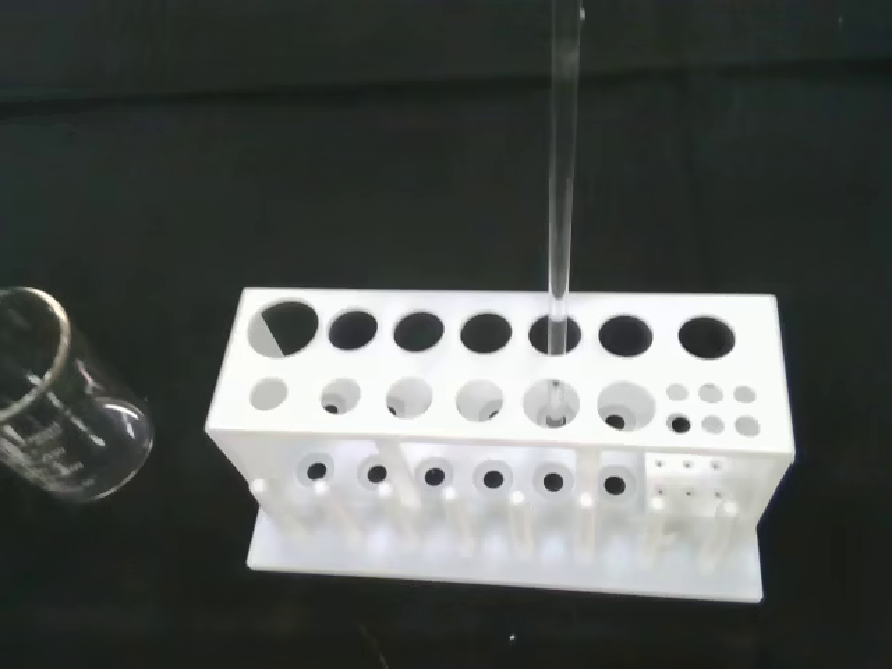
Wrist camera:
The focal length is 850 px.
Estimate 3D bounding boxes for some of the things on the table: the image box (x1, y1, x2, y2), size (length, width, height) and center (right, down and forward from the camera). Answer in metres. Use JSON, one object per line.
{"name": "white test tube rack", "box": [206, 289, 794, 602], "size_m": [0.225, 0.099, 0.091], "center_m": [0.022, 0.048, 0.374]}

